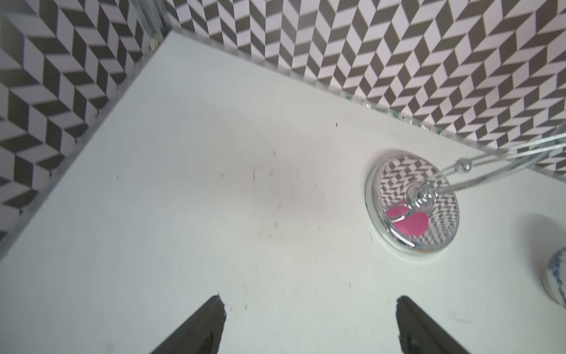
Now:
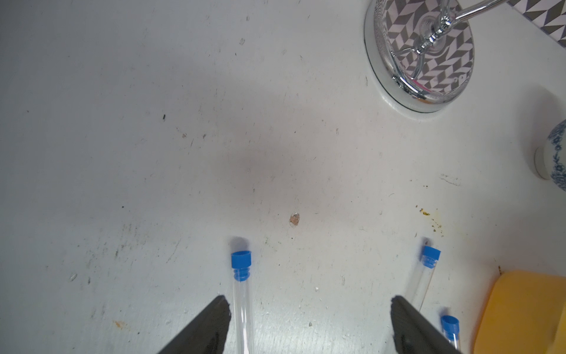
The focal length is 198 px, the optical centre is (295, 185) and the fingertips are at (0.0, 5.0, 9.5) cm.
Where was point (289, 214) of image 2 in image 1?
out of view
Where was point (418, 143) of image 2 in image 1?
[422, 286]
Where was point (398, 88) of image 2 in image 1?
[398, 241]
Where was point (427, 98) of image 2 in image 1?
[423, 248]
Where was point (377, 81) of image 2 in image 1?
[379, 235]
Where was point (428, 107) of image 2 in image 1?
[425, 253]
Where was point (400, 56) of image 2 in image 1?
[394, 215]
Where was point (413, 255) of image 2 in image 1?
out of view
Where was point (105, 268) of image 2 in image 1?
out of view
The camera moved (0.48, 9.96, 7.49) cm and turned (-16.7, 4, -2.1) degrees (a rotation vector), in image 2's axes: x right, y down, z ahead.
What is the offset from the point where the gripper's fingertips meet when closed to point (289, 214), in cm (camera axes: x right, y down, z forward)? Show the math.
Same point in image 1: out of view, so can't triangulate
Depth by eye ≈ 19.3 cm
Right of the camera ≈ -0.6 cm
Down from the camera ≈ 2.6 cm
From the fingertips = (right, down, depth) - fingertips = (-0.6, 2.6, 19.3) - (0.0, 5.0, 9.5) = (-0.6, -2.4, 9.8) cm
Would the fingertips close on that exact spot? no
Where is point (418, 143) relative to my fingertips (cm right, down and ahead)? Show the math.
Same point in image 1: (422, 286)
Lens distortion: small, but non-square pixels can throw off triangulation
Depth by eye ≈ 24.4 cm
Right of the camera ≈ 15.1 cm
Down from the camera ≈ -4.9 cm
From the fingertips = (right, down, depth) - fingertips = (15.1, -4.9, 24.4) - (0.0, 5.0, 9.5) = (15.1, -9.9, 14.9) cm
Would the fingertips close on that exact spot? no
